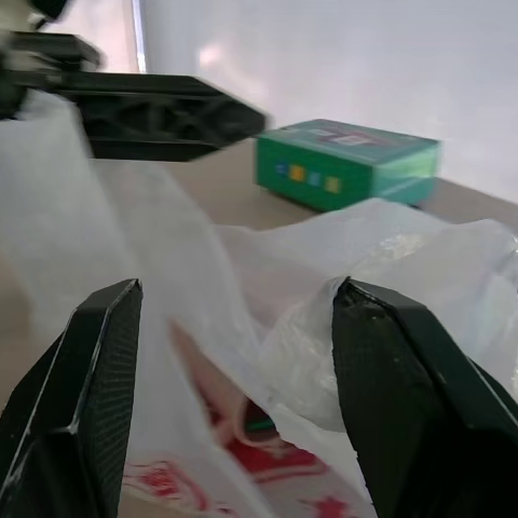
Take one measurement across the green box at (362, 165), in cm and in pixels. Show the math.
Real span: about 21.0 cm
Opposite edges: (256, 165), (437, 165)
Span in the image = 437 - 256 = 181 px
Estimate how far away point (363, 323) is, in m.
0.081
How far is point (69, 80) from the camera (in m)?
0.153
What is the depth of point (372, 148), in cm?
47.6
